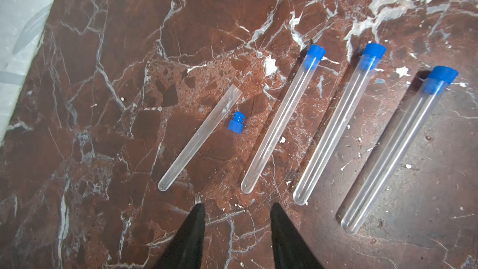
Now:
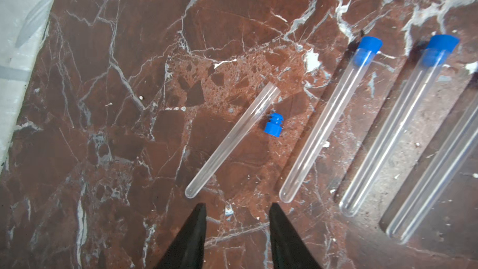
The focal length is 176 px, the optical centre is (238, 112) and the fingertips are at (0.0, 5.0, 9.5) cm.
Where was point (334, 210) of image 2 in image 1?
[289, 200]
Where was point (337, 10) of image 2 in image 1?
[290, 22]
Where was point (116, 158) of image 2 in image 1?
[98, 155]
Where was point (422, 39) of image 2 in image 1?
[361, 47]
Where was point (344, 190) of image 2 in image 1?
[297, 182]
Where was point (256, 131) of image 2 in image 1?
[222, 128]
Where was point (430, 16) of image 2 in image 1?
[366, 27]
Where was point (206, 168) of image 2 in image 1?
[177, 163]
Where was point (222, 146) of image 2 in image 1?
[191, 142]
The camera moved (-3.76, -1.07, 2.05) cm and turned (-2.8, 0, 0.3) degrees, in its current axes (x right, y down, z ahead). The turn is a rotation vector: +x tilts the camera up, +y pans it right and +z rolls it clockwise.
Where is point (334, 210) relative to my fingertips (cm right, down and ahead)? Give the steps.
Match in image 1: (289, 200)
Lens distortion: small
Without the rotation = (289, 200) rotated by (2.8, 0, -0.3) degrees = (288, 189)
Shift in x = 288 - 334 = -46 px
Pixels from centre = 288 - 238 = 50 px
Depth = (focal length * move right - pixels from centre * move ahead) / shift = (176 * (-3.76) - 50 * 2.05) / (-46) = (-661.76 - 102.5) / (-46) = -764.26 / (-46) = 16.6 cm
Right of the camera ≈ 9.1 cm
Down from the camera ≈ 8.7 cm
From the fingertips = (right, down, depth) - fingertips = (9.1, 8.7, 16.6) - (0.0, 5.0, 9.5) = (9.1, 3.7, 7.1) cm
Between the fingers? no
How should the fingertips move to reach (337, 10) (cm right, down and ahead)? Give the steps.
Match in image 1: (290, 22)
Lens distortion: small
Without the rotation = (290, 22) rotated by (2.8, 0, -0.3) degrees = (291, 11)
Shift in x = 291 - 337 = -46 px
Pixels from centre = 291 - 238 = 53 px
Depth = (focal length * move right - pixels from centre * move ahead) / shift = (176 * (-3.76) - 53 * 2.05) / (-46) = (-661.76 - 108.65) / (-46) = -770.41 / (-46) = 16.7 cm
Right of the camera ≈ 9.4 cm
Down from the camera ≈ -9.0 cm
From the fingertips = (right, down, depth) - fingertips = (9.4, -9.0, 16.7) - (0.0, 5.0, 9.5) = (9.4, -14.0, 7.2) cm
Between the fingers? no
